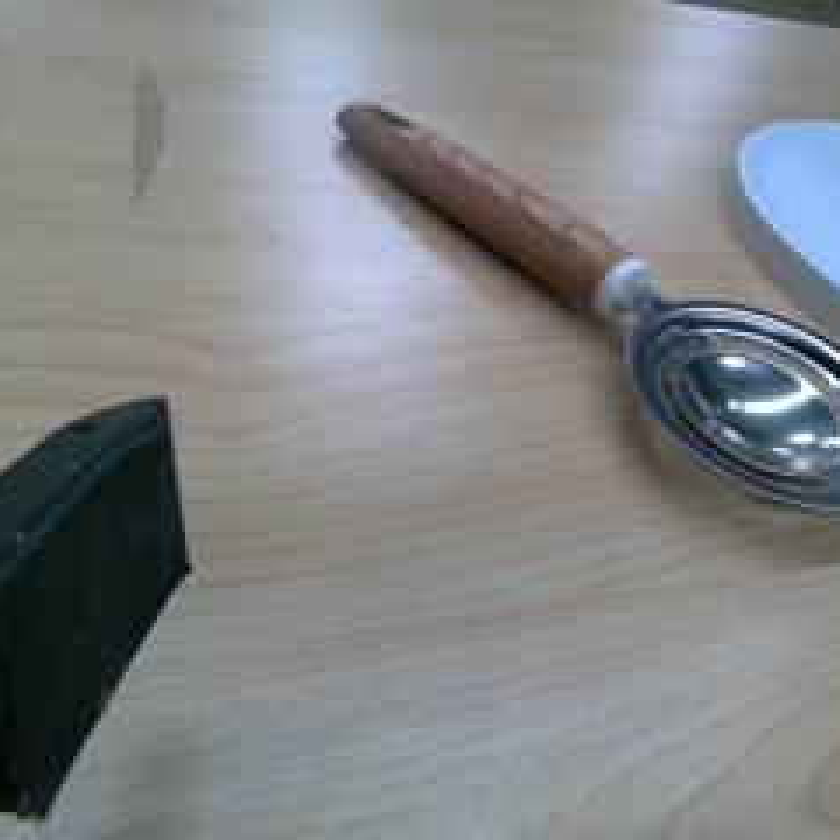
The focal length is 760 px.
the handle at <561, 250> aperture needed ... 2 centimeters
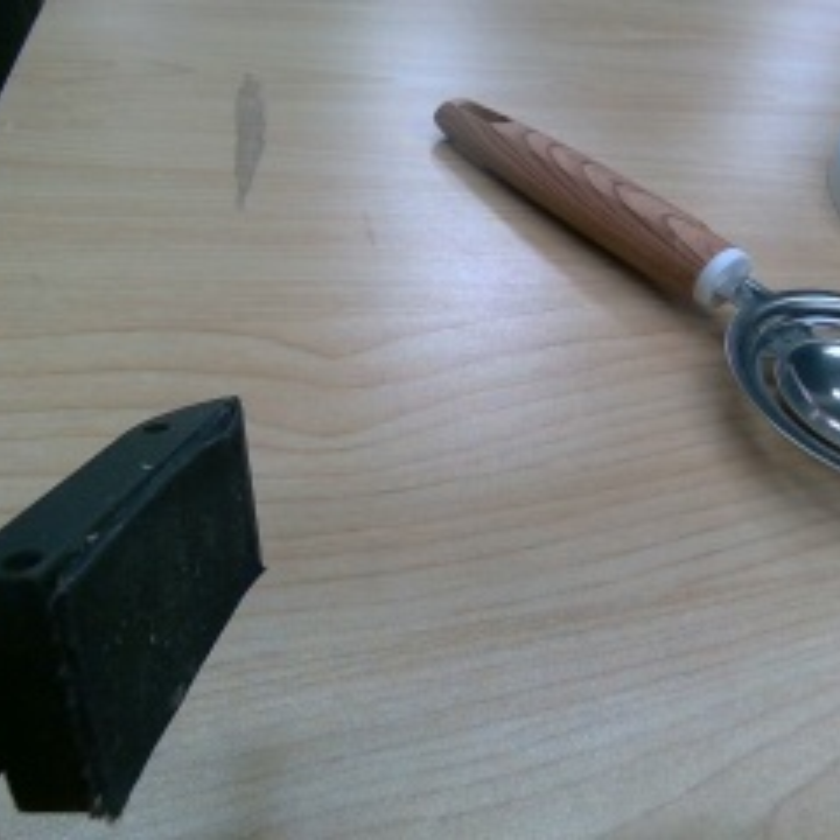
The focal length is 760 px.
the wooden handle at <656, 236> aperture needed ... 2 centimeters
